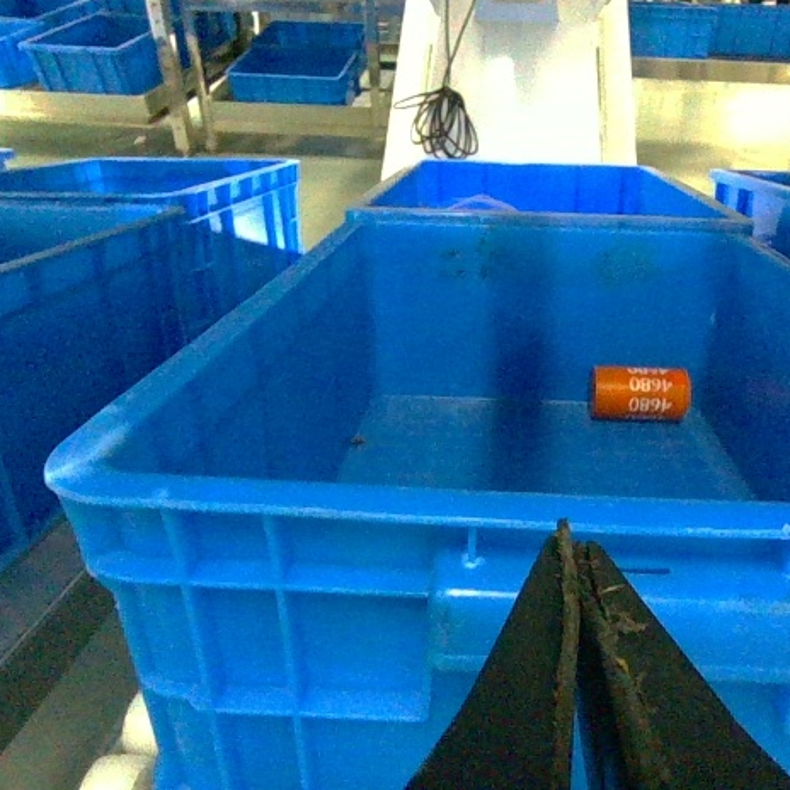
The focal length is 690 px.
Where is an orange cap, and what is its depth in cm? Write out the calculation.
Position in the image: (641, 394)
Opposite edges: (591, 394), (692, 394)
Span in pixels = 692 - 591 = 101 px
True span ≈ 8.2 cm
Distance from the camera = focal length · true span / span in pixels = 690 · 8.2 / 101 = 56.0 cm
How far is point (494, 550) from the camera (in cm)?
17.9
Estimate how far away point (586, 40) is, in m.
1.231
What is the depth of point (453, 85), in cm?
127.4
